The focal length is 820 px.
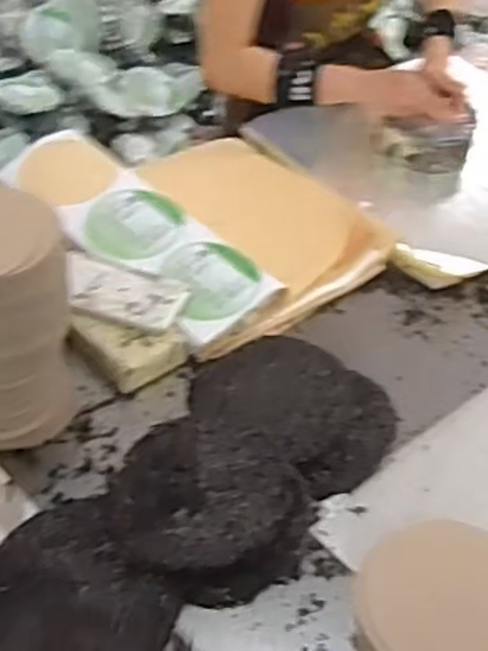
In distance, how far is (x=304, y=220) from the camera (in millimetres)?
1284

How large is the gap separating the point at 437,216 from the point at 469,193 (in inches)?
3.99

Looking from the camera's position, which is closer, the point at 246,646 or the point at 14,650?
the point at 14,650

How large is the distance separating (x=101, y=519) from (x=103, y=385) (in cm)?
21.4

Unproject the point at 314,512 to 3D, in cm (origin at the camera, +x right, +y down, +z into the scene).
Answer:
(8.0, 21.3, 91.1)

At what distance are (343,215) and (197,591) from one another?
0.650 m

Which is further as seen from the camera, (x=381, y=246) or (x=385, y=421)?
(x=381, y=246)

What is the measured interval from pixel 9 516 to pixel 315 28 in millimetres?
911

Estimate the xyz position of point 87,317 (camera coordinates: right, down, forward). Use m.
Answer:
(-0.194, -0.007, 1.044)

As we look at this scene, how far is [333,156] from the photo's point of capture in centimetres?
151.5

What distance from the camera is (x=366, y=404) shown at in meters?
1.000

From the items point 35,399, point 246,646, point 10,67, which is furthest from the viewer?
point 10,67

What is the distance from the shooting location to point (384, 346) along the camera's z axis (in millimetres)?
1112

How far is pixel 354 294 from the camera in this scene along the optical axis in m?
1.175

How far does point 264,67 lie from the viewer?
4.392 feet

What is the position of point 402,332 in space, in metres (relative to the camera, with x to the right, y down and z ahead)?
(0.220, 0.011, 1.130)

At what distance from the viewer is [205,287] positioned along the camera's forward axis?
1.099 meters

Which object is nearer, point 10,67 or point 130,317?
point 130,317

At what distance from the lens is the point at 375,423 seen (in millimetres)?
975

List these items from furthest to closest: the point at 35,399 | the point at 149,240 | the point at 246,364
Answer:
the point at 149,240 > the point at 246,364 > the point at 35,399

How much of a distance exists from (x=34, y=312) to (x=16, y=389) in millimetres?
105

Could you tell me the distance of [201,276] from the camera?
1116 millimetres

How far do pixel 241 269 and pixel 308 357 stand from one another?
6.68 inches
